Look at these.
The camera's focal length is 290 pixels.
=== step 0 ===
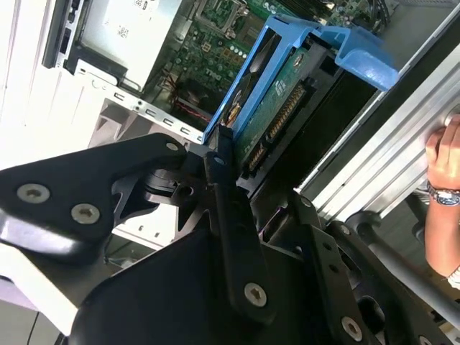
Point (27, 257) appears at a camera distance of 6.2 centimetres.
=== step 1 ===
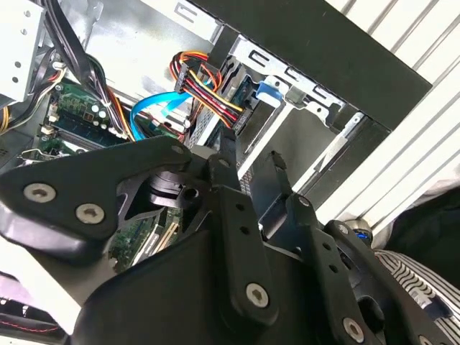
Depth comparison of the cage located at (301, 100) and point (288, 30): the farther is the cage located at (301, 100).
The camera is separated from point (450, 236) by 73.6 centimetres.
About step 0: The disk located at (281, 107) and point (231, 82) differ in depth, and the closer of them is the disk located at (281, 107).
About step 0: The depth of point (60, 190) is 7.0 centimetres.
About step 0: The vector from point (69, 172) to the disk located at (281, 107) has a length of 8.5 centimetres.
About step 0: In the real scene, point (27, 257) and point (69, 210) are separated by 1.3 centimetres, point to point.
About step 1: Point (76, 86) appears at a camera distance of 32.2 centimetres.
